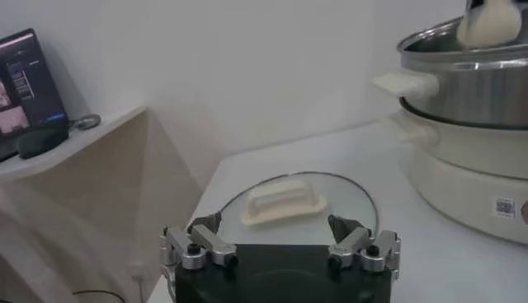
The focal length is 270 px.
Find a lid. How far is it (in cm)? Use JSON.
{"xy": [314, 195], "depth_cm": 42.1}
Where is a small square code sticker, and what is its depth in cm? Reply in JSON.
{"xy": [503, 203], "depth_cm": 27.9}
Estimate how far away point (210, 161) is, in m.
0.79
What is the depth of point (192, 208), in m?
0.88
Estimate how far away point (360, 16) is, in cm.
59.2
